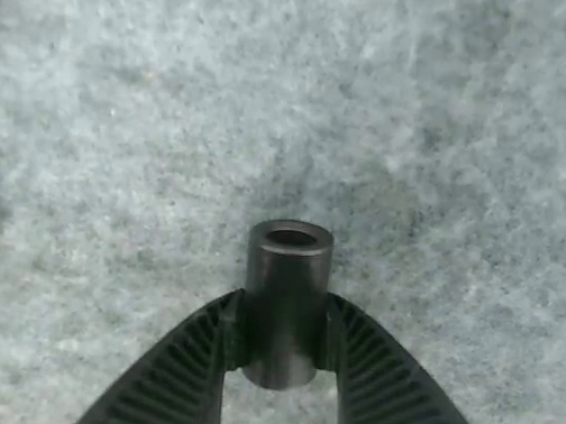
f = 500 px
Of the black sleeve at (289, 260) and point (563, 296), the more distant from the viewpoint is point (563, 296).
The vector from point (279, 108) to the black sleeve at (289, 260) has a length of 0.04 m.
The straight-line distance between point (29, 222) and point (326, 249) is 0.08 m.
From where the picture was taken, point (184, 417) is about 0.09 m away.
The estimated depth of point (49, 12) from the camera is 0.12 m.
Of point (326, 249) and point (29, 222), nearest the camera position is point (326, 249).
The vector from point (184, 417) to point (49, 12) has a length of 0.10 m.
